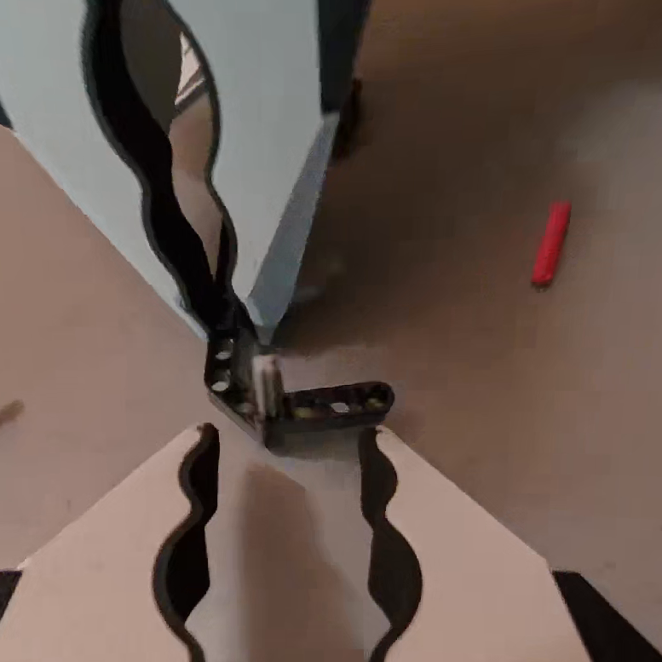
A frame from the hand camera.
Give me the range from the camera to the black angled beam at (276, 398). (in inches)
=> 6.2 in.
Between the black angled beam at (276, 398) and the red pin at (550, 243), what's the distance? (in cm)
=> 8.3 cm.
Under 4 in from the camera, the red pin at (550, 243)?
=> Nope.
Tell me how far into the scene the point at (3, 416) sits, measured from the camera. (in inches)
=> 7.1 in.
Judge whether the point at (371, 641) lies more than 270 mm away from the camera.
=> Nope.
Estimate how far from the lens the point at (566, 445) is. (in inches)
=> 6.4 in.
